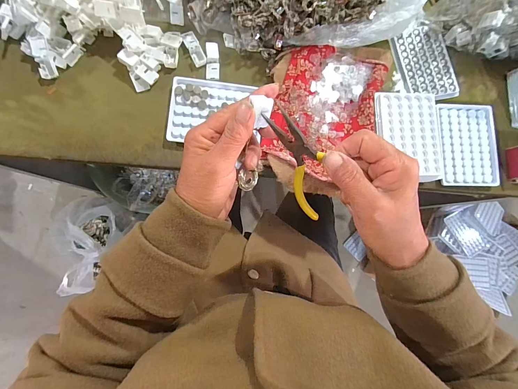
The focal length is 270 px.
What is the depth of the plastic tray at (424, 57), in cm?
44.0
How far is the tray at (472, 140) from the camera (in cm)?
42.9
